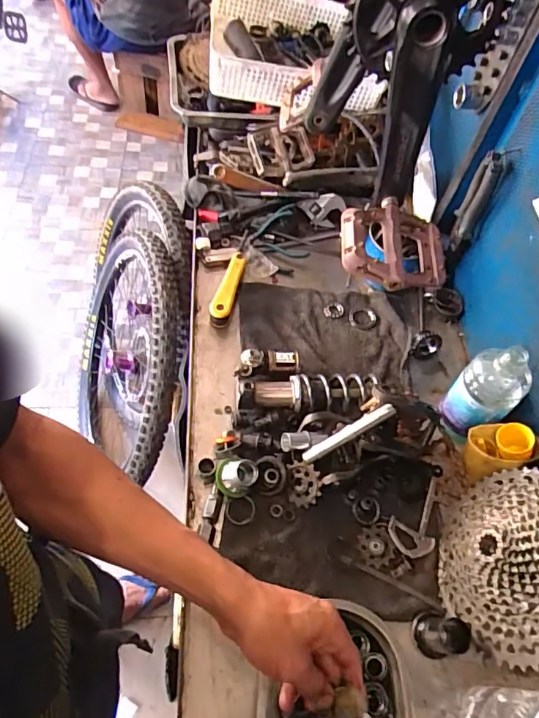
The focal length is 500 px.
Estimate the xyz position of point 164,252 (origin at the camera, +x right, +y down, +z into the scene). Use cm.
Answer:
(-24.2, -24.5, 114.5)

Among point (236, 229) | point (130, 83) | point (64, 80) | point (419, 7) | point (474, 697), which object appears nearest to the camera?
point (419, 7)

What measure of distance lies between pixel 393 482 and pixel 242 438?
205 mm

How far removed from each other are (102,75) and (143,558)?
2374 millimetres

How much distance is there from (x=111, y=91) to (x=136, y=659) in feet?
7.396

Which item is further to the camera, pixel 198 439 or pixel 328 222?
pixel 328 222

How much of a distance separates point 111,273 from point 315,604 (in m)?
1.190

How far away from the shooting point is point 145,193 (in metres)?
1.232

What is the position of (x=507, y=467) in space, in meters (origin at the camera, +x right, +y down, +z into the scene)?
(0.278, 0.126, 0.581)

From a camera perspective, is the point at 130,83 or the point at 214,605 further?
the point at 130,83

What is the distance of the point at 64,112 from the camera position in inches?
91.87

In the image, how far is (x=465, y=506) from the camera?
60.3 cm

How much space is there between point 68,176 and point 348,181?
1655 mm

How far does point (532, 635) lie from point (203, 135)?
37.46 inches

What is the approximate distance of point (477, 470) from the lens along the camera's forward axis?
60.7 cm

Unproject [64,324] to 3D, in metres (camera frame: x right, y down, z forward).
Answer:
(-0.722, -0.122, 1.758)

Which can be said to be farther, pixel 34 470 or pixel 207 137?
pixel 207 137

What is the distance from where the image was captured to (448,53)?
1.350 feet

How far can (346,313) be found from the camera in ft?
2.585

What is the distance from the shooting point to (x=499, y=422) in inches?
24.19

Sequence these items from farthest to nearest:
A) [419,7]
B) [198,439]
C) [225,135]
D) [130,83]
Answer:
1. [130,83]
2. [225,135]
3. [198,439]
4. [419,7]

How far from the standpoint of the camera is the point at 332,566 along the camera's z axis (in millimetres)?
581

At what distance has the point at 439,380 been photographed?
2.443 feet
